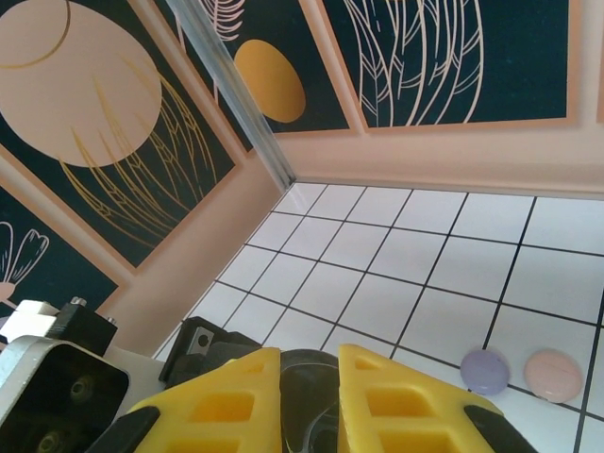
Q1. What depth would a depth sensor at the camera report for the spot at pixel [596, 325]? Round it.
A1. 41 cm

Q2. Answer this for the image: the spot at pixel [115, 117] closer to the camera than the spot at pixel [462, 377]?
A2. nope

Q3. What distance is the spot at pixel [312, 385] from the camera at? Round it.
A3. 9 cm

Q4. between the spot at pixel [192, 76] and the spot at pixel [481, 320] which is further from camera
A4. the spot at pixel [192, 76]

